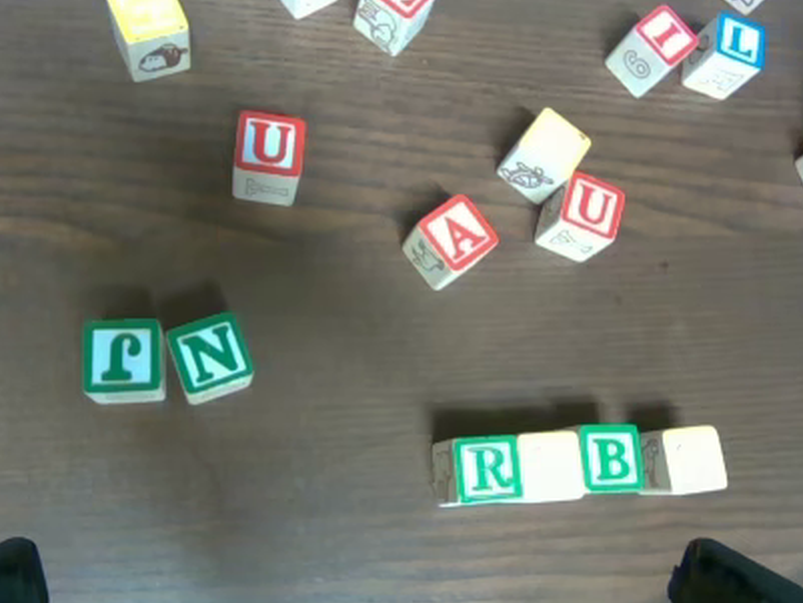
In image coordinates, must the green cube at 209,343 move up or down to reach the yellow cube at 151,25?
up

Could you check whether the gripper is right or left of the green cube at 209,343 in this image?
right

Can you tell me which way the gripper should slide sideways to avoid the yellow cube at 151,25?
right

